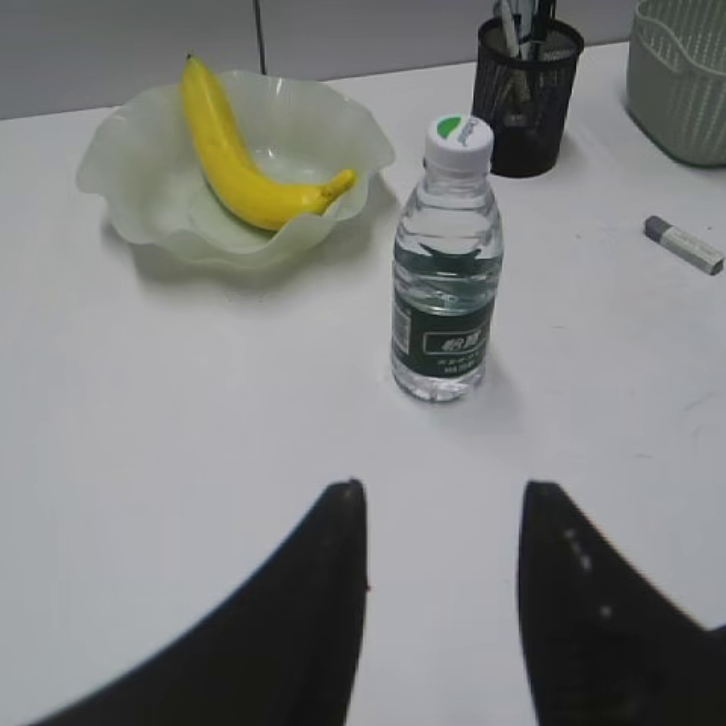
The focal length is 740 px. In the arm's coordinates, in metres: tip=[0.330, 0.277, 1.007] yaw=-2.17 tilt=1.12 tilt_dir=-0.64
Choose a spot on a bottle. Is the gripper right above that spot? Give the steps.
Bottle: pixel (448, 271)
Where the gripper would land: below the image
Offset right in the image ~ 0.018 m
Offset up in the image ~ 0.220 m
Image right, in the arm's axes = (cos(yaw), sin(yaw)) = (cos(-2.17), sin(-2.17)) = (-0.564, -0.826)
Image up, in the arm's axes = (-sin(yaw), cos(yaw)) = (0.826, -0.564)
Move = offset right * image right + offset up * image up = 0.018 * (-0.564, -0.826) + 0.220 * (0.826, -0.564) = (0.172, -0.139) m
Target = tip + move = (0.330, 0.277) + (0.172, -0.139) = (0.502, 0.138) m
Length of the move = sqrt(0.172**2 + (-0.139)**2) = 0.221 m
Lined up (within 0.02 m)? 0.221 >= 0.02, so no
